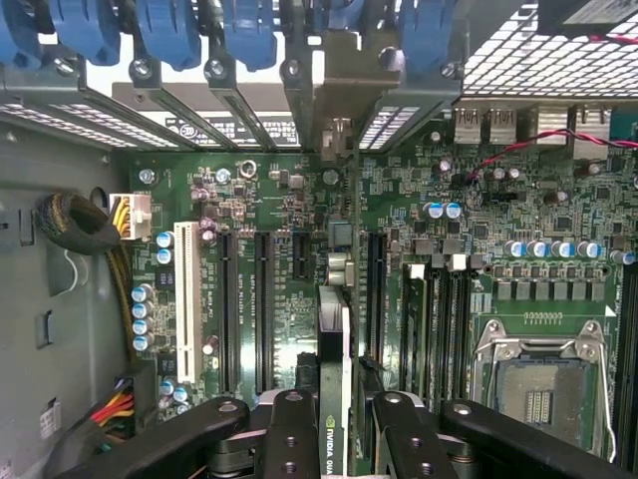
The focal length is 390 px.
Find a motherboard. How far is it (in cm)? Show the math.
Position in the image: (475, 289)
Edge pixels: (137, 319), (622, 288)
Size in pixels = sqrt((622 - 137)^2 + (319 - 288)^2) = 486 px
Actual size: about 27.1 cm
Depth = focal length * actual size / size in pixels = 390 * 27.1 / 486 = 21.7 cm
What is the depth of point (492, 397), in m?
0.222
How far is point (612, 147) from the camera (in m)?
0.212
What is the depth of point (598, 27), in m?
0.083
